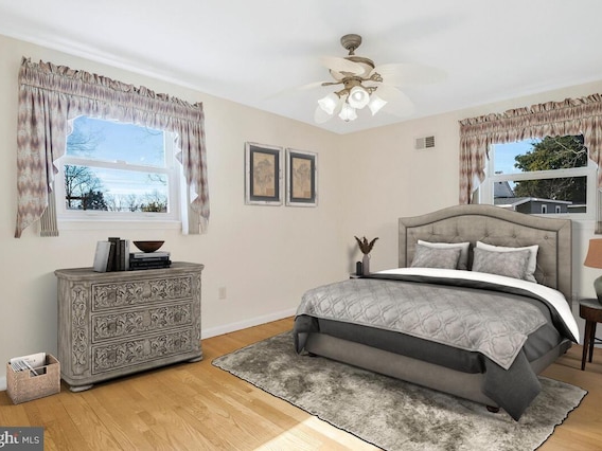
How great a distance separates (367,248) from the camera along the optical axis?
4.87 m

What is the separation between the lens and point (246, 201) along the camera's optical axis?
14.1 ft

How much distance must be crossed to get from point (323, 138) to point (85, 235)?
126 inches

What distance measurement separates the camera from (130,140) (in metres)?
3.53

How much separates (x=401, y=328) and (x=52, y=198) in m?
2.69

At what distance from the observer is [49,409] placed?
2.42 metres

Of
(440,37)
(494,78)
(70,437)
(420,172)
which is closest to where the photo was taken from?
(70,437)

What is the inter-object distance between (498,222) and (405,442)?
2.66m

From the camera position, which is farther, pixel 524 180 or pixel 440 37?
pixel 524 180

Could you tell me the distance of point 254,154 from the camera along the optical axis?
438 cm

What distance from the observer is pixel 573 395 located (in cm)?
249

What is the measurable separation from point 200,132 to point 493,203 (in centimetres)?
320

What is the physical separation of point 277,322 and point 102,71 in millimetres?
3028

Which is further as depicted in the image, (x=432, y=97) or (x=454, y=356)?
(x=432, y=97)

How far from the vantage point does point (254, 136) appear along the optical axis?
4388 mm

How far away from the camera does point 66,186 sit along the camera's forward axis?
10.2 feet

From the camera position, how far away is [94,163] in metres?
3.28

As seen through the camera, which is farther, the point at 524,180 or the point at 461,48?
the point at 524,180

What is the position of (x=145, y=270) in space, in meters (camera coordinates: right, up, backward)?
(-1.18, -0.34, -2.97)

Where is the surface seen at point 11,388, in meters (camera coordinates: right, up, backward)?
(-1.85, -1.04, -2.51)

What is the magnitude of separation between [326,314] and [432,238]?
1925 mm

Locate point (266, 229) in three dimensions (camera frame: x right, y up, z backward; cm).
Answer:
(-40, -4, -453)

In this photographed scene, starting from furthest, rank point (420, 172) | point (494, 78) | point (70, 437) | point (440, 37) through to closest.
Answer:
point (420, 172), point (494, 78), point (440, 37), point (70, 437)
